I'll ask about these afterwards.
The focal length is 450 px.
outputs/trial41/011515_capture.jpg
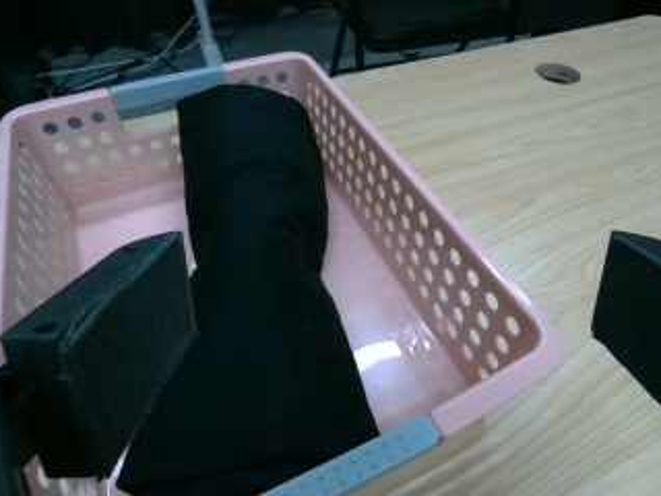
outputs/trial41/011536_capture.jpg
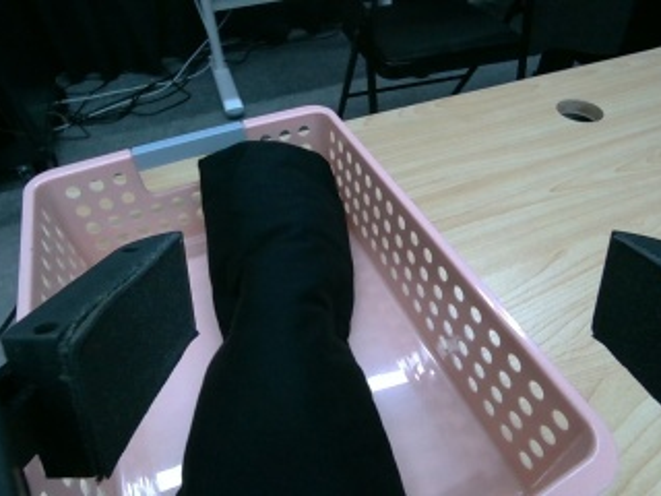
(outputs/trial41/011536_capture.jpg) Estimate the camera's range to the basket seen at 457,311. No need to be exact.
9 in
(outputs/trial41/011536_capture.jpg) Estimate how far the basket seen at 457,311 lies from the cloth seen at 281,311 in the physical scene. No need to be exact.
4 in
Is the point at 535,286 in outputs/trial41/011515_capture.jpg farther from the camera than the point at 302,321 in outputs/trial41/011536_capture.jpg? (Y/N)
Y
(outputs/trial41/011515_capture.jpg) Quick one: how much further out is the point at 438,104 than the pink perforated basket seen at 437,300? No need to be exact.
8 in
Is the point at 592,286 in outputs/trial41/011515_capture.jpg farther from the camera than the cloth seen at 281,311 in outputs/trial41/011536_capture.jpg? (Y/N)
Y
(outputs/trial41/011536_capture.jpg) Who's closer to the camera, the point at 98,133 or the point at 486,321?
the point at 486,321
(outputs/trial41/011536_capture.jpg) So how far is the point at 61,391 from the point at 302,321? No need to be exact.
7 in
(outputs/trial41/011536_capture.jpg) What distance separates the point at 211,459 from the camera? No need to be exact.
8 in
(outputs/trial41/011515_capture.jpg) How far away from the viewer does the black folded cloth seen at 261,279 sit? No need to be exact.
9 in
